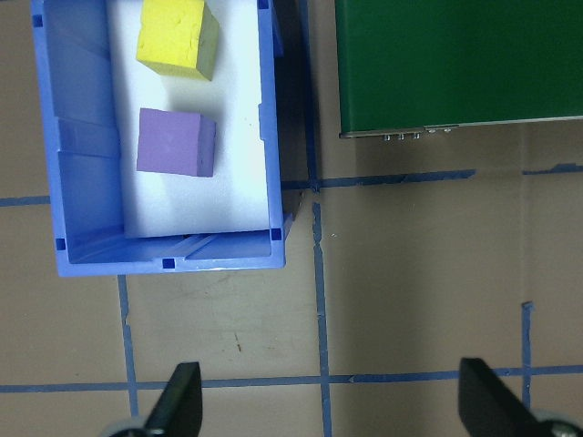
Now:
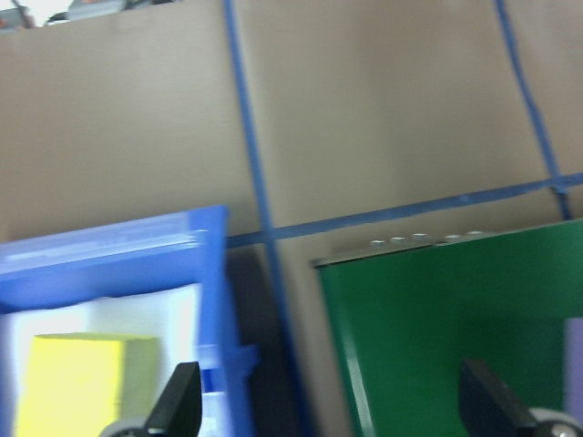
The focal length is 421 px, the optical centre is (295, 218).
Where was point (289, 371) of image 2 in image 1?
[305, 69]
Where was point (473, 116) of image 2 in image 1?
out of view
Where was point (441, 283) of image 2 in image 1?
out of view
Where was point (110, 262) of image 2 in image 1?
out of view
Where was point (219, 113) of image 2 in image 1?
out of view
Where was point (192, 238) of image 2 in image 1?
out of view
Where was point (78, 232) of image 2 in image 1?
out of view
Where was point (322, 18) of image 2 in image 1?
out of view
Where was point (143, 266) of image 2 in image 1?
out of view
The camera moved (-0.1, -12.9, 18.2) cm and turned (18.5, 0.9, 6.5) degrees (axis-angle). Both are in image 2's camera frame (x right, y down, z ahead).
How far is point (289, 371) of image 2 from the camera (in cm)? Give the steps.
Same point in image 1: (305, 69)
Lens distortion: small
Without the rotation = (305, 69) rotated by (-18.5, -0.9, -6.5) degrees = (289, 211)
Parallax in y = 211 - 371 = -160 px
Pixels from centre = 211 - 218 = -7 px
Depth = (focal length * move down - pixels from centre * move ahead) / parallax = (421 * (-12.9) - (-7) * 18.2) / (-160) = (-5430.9 - (-127.4)) / (-160) = -5303.5 / (-160) = 33.1 cm
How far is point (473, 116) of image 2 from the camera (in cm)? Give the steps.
Same point in image 1: out of view, so can't triangulate
Depth by eye ≈ 36.3 cm
